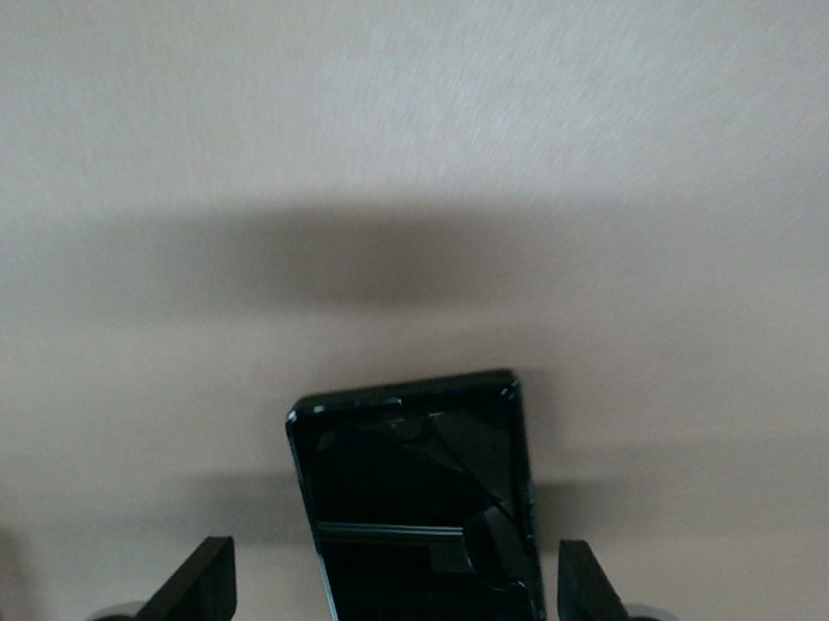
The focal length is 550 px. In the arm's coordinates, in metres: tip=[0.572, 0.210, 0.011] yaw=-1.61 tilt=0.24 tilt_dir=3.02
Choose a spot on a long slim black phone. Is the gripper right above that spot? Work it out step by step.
Long slim black phone: at (414, 469)
Where the gripper would land: (398, 547)
Gap right in the picture ≈ 0.005 m
Gap up in the picture ≈ 0.027 m
Picture right, in the arm's axes = (cos(yaw), sin(yaw)) = (cos(-1.61), sin(-1.61)) = (-0.039, -0.999)
Picture up, in the arm's axes = (-sin(yaw), cos(yaw)) = (0.999, -0.039)
Move = gap right · picture right + gap up · picture up = 0.005 · (-0.039, -0.999) + 0.027 · (0.999, -0.039) = (0.027, -0.006) m
New position = tip + move = (0.572, 0.210) + (0.027, -0.006) = (0.599, 0.204) m
Distance to move = √(0.027² + (-0.006)²) = 0.028 m
Lined up (within 0.02 m)? 0.028 ≥ 0.02, so no
